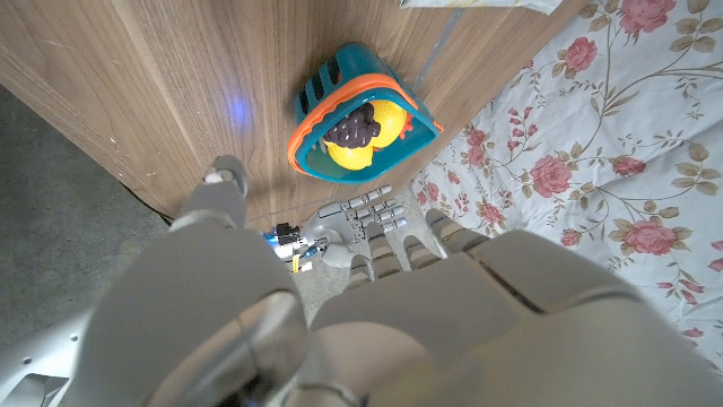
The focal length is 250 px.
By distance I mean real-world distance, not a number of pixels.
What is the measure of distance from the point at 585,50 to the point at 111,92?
68.6 centimetres

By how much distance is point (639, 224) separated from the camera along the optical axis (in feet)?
1.43

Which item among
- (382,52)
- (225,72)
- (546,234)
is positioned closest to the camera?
(225,72)

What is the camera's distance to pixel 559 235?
1.856 ft

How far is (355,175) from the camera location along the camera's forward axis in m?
0.44

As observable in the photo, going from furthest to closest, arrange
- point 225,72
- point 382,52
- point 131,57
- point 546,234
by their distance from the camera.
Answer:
point 546,234
point 382,52
point 225,72
point 131,57

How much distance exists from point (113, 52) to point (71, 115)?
9.4 centimetres

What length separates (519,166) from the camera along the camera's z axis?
602 millimetres

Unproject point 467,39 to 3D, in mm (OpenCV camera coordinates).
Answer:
(167, -235, 377)

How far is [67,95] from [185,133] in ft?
0.36

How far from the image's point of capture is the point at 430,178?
0.89 meters

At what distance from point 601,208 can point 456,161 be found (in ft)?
1.17

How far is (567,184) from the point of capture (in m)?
0.52

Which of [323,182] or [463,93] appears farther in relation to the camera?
[323,182]

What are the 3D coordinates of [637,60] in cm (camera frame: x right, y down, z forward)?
(43.3, -21.0, 38.6)

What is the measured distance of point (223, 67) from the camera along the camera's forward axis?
10.76 inches

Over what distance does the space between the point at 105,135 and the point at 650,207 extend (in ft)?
2.61

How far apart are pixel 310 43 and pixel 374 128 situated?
4.63 inches

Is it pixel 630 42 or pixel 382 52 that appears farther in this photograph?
pixel 630 42

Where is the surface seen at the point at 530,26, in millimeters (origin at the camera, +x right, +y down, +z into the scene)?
(285, -274, 410)

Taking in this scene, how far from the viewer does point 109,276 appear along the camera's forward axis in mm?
746

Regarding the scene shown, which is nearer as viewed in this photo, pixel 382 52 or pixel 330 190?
pixel 382 52

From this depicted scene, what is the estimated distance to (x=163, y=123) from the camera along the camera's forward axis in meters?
0.31
